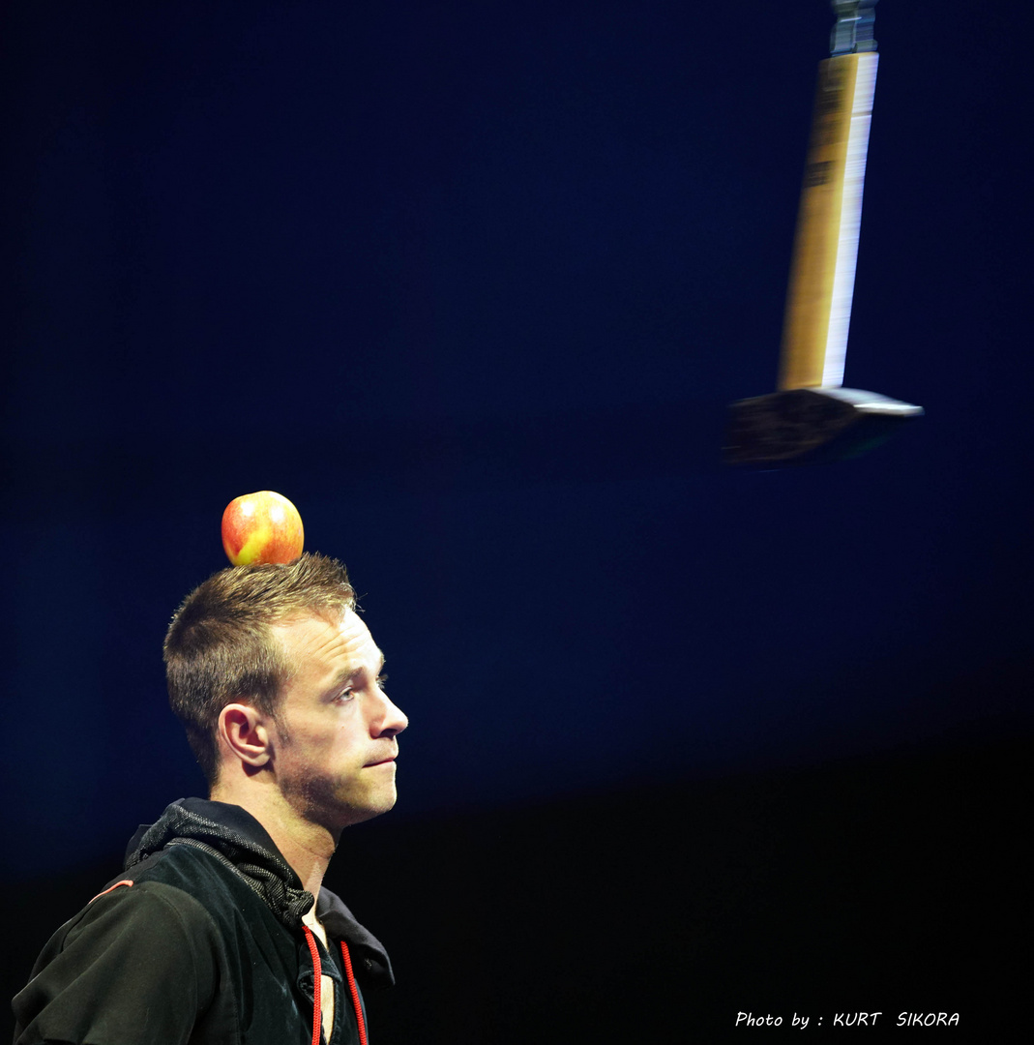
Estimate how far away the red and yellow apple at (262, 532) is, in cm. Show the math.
Edge pixels: (221, 528), (303, 528)
Actual size ≈ 7.1 cm
Size in pixels = 303 - 221 = 82 px
Focal length ≈ 6470 px
Distance = focal length * actual size / size in pixels = 6470 * 7.1 / 82 = 560.2 cm
